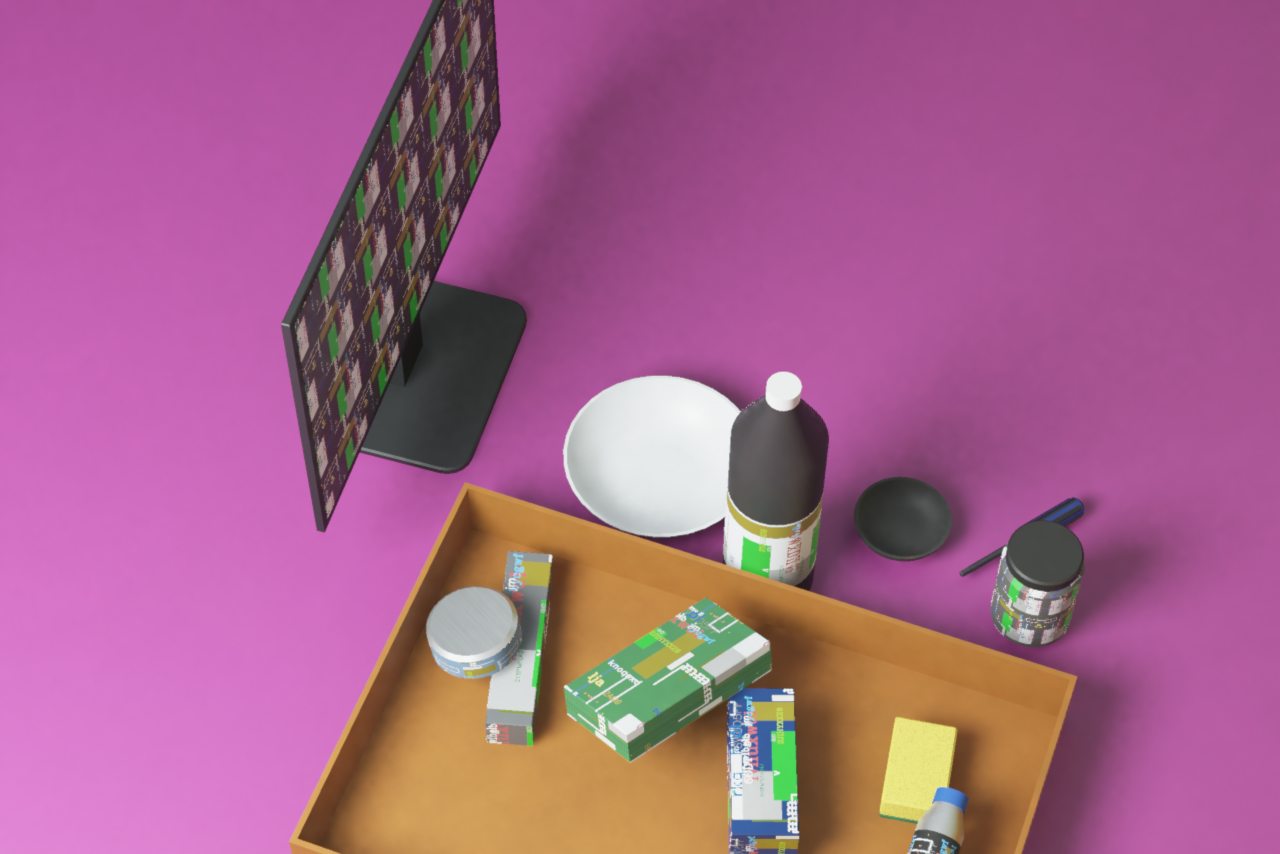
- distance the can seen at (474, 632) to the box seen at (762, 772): 0.29 meters
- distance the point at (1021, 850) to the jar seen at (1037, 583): 0.25 meters
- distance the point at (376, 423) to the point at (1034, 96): 0.82 meters
